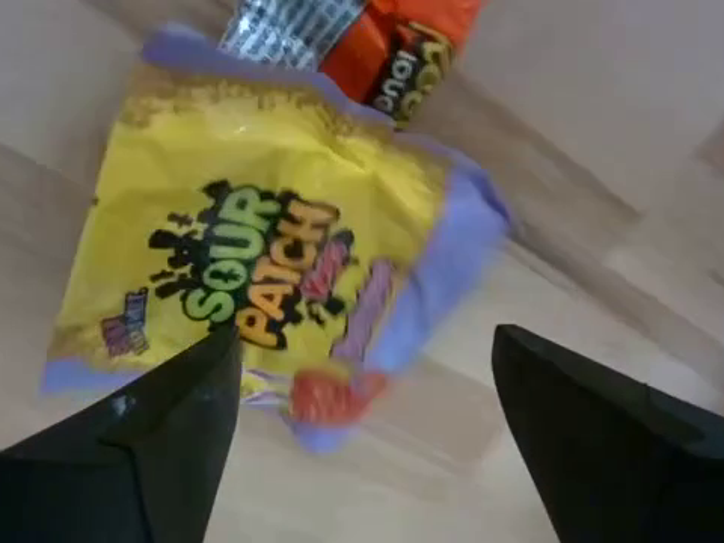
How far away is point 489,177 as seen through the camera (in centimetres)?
11.1

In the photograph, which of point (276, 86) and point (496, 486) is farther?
point (496, 486)

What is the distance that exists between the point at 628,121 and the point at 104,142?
4.38 inches

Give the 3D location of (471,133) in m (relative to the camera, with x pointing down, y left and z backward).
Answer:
(-0.029, -0.023, -0.106)

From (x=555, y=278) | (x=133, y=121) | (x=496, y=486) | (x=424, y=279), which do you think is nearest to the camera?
(x=133, y=121)

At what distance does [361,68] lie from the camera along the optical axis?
0.087 metres

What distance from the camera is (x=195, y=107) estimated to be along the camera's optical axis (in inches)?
3.22

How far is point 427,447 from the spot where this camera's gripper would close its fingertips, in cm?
5.0

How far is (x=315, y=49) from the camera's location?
0.276 feet

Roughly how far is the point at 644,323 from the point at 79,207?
14.2 centimetres

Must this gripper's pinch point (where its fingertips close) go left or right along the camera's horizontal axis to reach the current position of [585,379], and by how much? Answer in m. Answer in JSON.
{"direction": "right", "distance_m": 0.033}

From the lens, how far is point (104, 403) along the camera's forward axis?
67 millimetres

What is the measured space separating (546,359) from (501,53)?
0.061 meters

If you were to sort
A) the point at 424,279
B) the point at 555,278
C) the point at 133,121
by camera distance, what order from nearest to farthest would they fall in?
the point at 133,121
the point at 424,279
the point at 555,278

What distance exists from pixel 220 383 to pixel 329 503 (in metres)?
0.084

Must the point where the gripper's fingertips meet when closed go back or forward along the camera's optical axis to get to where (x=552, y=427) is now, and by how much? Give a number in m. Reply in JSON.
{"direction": "back", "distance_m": 0.021}

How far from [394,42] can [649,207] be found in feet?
0.246

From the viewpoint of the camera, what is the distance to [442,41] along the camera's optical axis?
0.086 metres

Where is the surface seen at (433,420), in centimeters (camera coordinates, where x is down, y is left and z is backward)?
(4.2, -2.0, -14.0)

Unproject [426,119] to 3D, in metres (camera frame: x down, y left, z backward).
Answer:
(-0.032, -0.013, -0.104)

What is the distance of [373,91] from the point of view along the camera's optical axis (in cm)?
8.9

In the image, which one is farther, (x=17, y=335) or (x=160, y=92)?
(x=17, y=335)

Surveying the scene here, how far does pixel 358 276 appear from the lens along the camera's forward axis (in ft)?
0.322

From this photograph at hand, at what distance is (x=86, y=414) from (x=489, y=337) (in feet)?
0.315

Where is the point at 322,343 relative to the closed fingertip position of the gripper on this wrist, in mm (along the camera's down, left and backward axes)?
(-3, 13, 7)

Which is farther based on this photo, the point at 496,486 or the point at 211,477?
the point at 496,486

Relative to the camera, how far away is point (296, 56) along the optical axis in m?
0.084
